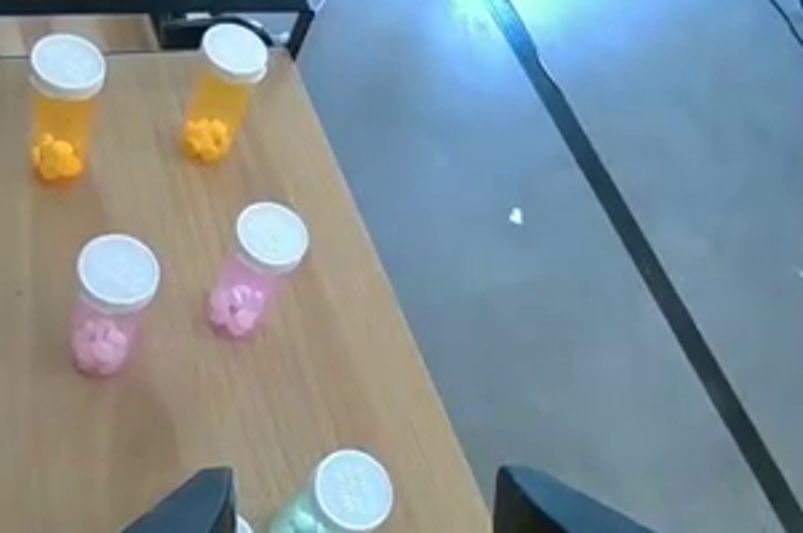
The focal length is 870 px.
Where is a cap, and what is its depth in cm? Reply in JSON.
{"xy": [70, 67], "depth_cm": 31.2}
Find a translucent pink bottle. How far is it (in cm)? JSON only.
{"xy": [270, 230], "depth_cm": 30.8}
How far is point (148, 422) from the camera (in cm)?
32.8
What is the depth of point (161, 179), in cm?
38.2
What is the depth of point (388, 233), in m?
1.761
